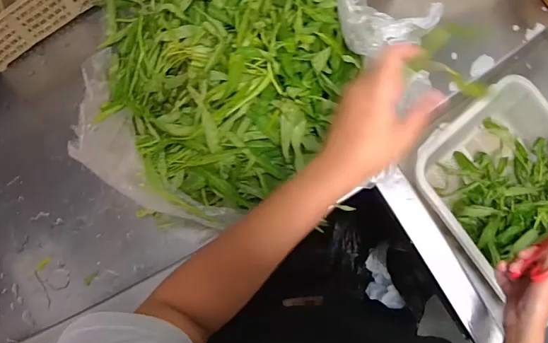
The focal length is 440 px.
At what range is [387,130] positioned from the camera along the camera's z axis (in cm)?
37.0

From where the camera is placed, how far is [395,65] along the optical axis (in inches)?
13.87

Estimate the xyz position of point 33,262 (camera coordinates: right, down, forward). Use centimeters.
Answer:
(-35.1, 14.5, 56.3)

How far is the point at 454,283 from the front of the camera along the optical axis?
514mm

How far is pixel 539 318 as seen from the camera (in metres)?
0.396

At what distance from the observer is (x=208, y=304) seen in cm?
38.9

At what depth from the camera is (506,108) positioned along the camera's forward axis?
768 millimetres

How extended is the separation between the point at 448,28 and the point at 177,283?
55.6 cm

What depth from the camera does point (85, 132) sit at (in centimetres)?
53.8

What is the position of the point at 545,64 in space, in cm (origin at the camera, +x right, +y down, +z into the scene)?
(61.2, -21.9, 81.8)

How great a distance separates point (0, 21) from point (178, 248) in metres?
0.423

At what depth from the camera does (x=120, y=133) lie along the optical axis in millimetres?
524

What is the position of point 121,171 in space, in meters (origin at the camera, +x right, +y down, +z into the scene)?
(-0.187, 0.004, 0.512)

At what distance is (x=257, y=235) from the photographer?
392mm
